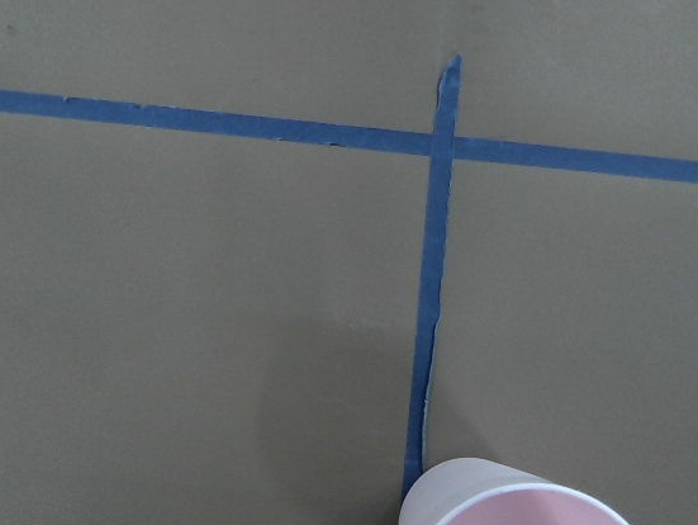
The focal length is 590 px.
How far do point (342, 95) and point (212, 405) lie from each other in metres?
0.145

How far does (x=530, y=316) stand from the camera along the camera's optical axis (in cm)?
25.4

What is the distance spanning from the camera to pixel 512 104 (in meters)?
0.264

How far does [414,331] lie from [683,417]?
120mm

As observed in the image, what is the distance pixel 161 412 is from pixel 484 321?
0.142 metres

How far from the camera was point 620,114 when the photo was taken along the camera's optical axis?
26.4 cm

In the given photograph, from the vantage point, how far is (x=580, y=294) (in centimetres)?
25.5

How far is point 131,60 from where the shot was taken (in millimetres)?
263

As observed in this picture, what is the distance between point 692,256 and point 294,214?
0.573 feet

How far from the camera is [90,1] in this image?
26.6 centimetres

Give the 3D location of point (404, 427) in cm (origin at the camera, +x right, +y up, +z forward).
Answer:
(2.4, -7.0, 24.8)

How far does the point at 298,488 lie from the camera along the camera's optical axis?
244 mm

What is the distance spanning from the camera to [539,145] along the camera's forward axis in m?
0.262

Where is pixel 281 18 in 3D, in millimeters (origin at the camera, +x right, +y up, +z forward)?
(-30, 109, 266)

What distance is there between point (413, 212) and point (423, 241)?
14 millimetres

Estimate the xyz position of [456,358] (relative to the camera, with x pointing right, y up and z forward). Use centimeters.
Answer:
(4.6, -4.1, 25.1)

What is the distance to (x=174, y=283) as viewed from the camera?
0.252m

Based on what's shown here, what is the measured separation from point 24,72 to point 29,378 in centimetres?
13.4
